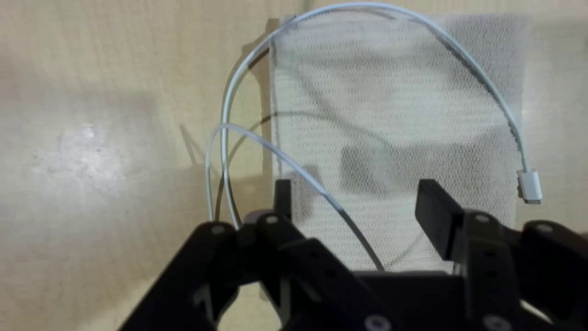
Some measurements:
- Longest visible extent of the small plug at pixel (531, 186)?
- About 2.7 cm
